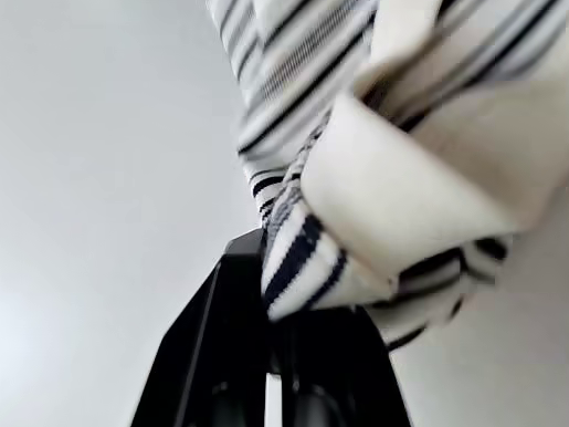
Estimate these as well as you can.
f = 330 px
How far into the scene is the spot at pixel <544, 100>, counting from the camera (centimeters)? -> 11.1
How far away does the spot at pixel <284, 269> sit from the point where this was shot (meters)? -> 0.059
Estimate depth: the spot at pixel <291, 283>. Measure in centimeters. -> 5.9
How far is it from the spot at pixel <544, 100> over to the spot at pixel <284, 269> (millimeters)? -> 110
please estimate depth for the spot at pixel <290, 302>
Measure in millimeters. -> 61
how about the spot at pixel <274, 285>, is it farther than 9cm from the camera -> no
